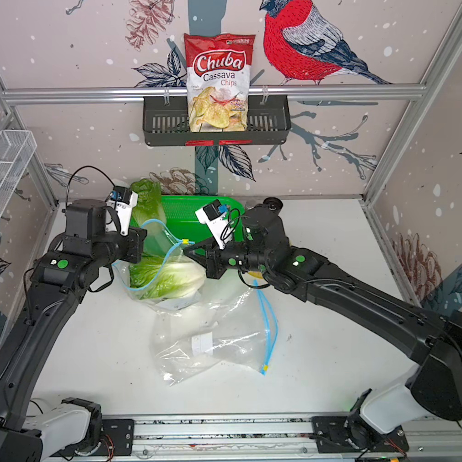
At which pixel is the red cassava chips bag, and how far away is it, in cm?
(217, 68), 86.6 cm
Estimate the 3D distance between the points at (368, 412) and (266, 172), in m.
0.815
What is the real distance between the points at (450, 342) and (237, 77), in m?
0.723
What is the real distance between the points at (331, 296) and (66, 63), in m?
0.883
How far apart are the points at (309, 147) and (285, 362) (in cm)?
71.1
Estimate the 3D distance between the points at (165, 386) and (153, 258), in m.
0.315
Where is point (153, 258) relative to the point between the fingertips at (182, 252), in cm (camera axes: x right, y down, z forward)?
-6.8, 1.8, 3.8
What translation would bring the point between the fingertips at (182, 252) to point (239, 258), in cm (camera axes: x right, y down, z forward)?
11.4, 0.5, -8.9
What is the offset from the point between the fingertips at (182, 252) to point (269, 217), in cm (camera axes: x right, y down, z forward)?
15.7, -7.1, -14.8
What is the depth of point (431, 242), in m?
1.001
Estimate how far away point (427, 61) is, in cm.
90.9
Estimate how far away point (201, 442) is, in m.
0.748
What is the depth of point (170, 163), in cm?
118.7
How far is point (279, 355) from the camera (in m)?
0.862
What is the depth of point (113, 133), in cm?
108.9
